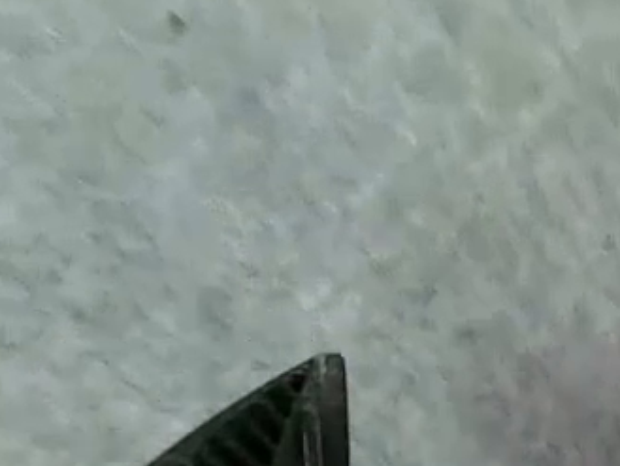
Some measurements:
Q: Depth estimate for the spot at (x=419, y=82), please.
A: 26.9 centimeters
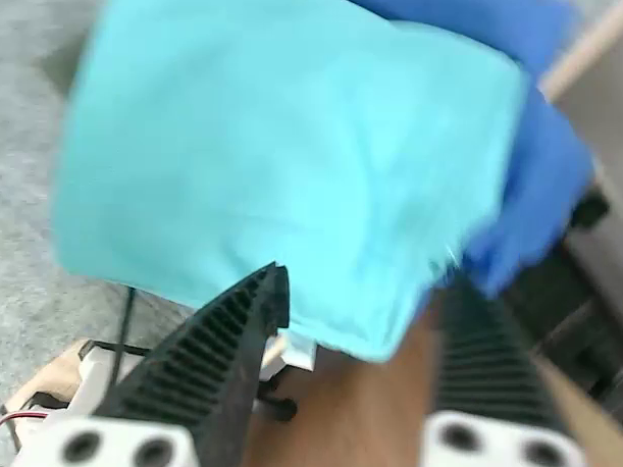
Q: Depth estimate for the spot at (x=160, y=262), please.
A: 25.4 centimeters
